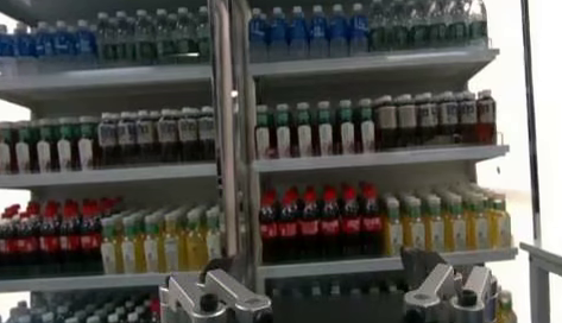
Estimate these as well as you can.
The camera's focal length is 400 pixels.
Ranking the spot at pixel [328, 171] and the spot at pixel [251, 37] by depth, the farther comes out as the spot at pixel [328, 171].
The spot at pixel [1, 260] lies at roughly 1.4m from the camera.
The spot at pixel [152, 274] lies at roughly 1.3m from the camera.
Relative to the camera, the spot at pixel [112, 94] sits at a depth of 1.6m.
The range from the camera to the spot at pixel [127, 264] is 1.4m.
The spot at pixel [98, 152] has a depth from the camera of 1.4m.
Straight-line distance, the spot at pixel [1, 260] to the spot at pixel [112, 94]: 0.7m.
